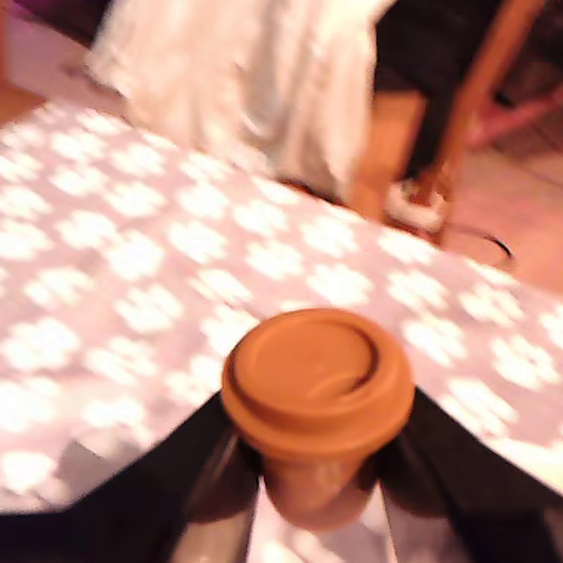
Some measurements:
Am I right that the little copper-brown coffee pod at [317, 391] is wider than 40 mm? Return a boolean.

False

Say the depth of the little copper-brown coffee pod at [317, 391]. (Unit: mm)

103 mm

